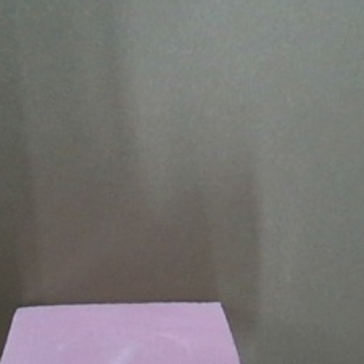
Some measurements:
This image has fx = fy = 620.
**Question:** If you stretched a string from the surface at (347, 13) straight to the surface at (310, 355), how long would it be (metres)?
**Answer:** 0.100 m

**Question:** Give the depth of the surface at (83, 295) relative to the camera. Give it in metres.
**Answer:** 0.177 m

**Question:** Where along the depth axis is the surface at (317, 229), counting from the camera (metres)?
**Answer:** 0.181 m

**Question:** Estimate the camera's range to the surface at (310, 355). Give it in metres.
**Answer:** 0.186 m

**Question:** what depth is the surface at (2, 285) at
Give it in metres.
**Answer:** 0.174 m

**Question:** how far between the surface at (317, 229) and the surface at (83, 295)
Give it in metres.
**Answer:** 0.071 m

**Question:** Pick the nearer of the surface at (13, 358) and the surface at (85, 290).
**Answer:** the surface at (13, 358)

